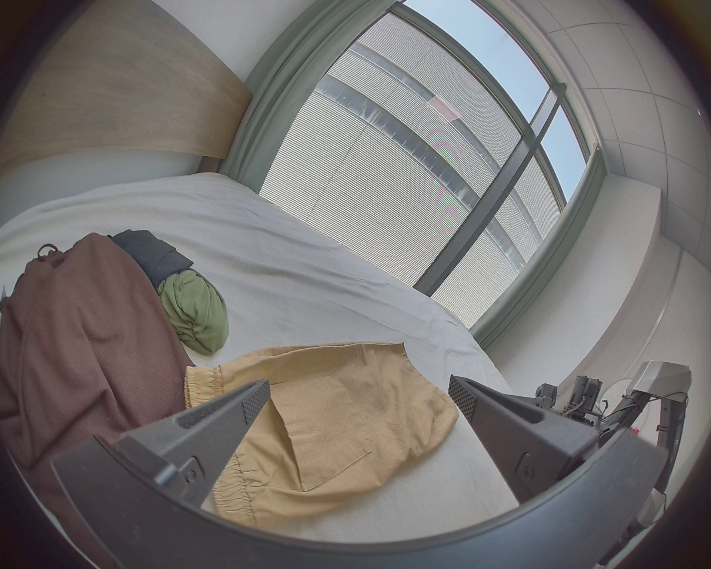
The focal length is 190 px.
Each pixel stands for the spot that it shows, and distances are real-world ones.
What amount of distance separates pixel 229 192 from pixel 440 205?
1.289 meters

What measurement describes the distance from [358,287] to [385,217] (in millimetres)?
725

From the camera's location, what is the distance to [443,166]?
1.106 meters

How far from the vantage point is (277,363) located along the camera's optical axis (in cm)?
20.5

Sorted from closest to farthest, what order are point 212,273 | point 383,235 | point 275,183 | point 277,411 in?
1. point 277,411
2. point 212,273
3. point 275,183
4. point 383,235

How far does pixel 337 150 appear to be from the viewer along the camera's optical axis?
978 millimetres

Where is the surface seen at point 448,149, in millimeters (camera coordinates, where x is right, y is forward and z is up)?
(626, 1050, 923)

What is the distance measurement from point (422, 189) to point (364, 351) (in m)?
1.193

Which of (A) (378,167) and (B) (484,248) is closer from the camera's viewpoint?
(A) (378,167)

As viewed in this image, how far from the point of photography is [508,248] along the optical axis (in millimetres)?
1359

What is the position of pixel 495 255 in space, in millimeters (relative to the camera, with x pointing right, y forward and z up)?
(1168, 1374, 254)

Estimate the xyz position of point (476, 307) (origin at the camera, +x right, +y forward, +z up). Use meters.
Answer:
(1.105, 1.580, -0.200)

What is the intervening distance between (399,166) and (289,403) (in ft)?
4.256

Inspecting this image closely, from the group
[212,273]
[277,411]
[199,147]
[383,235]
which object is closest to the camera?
[277,411]

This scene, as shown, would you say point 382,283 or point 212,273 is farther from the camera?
point 382,283

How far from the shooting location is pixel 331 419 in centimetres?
21.1

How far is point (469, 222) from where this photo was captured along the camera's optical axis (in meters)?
1.291

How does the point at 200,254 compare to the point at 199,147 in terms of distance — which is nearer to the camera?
the point at 200,254

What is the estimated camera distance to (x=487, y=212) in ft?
3.867

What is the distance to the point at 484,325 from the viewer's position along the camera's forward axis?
5.115 feet

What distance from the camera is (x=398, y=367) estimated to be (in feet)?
1.387

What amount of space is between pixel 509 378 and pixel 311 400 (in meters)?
2.112

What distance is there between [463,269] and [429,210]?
1.779 ft
